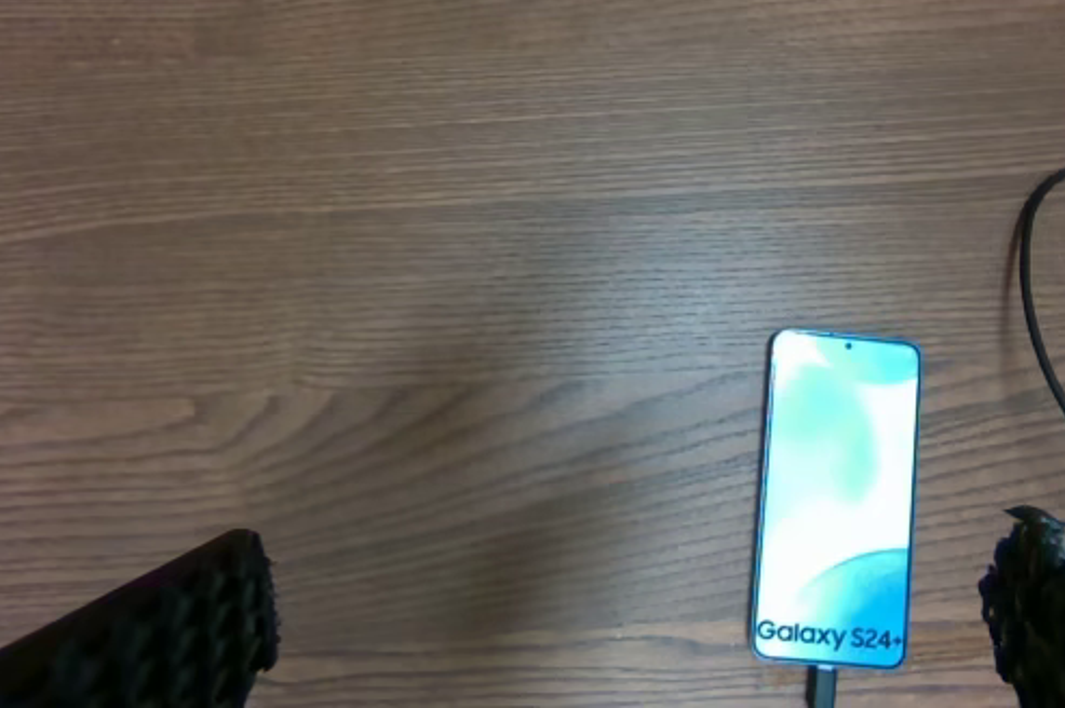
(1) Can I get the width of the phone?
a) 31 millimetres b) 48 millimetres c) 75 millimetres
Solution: c
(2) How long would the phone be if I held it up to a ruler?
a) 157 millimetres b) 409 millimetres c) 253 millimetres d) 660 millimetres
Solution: a
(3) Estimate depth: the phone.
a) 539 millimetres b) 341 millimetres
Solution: b
